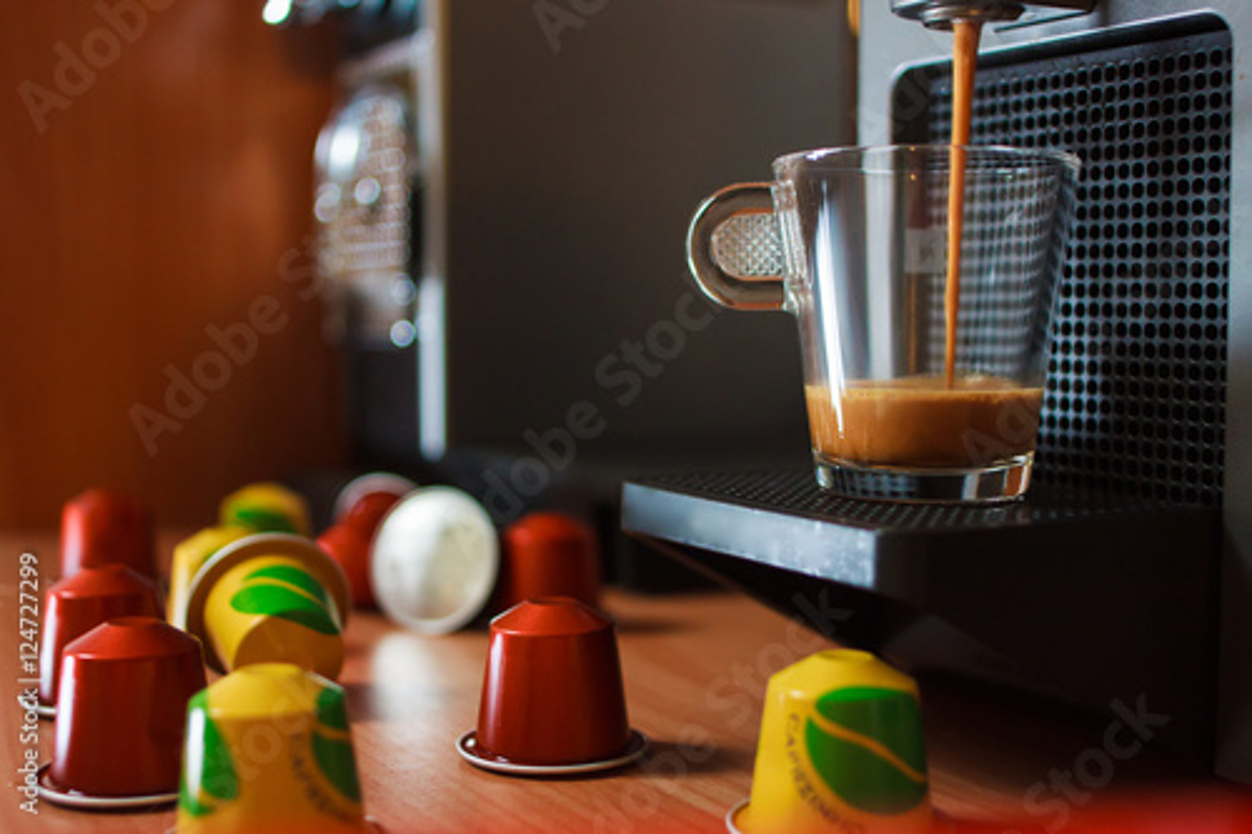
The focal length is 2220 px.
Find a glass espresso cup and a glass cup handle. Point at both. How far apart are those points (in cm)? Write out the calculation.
Glass espresso cup: at (902, 306), depth ~ 41.7 cm
Glass cup handle: at (737, 249), depth ~ 44.4 cm
Gap across the image ~ 3.2 cm
Depth gap = 44.4 - 41.7 = 2.7 cm
Distance = sqrt(gap across the image**2 + depth gap**2) = sqrt(3.2**2 + 2.7**2) = 4.2 cm
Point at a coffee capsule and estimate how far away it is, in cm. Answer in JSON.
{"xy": [123, 712], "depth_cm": 40.9}
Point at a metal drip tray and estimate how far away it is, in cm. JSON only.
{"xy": [972, 579], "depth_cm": 39.2}
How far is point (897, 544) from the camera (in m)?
0.388
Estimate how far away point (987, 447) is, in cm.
41.6
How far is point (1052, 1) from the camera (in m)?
0.434
